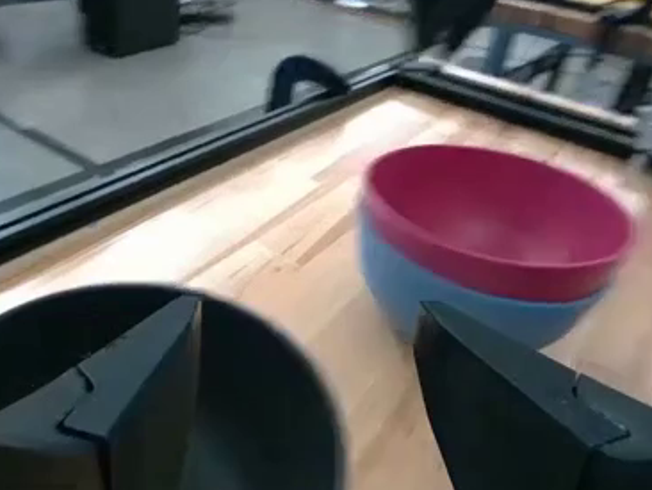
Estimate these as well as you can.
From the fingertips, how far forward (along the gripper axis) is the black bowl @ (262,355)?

about 4.6 inches

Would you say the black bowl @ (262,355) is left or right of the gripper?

left

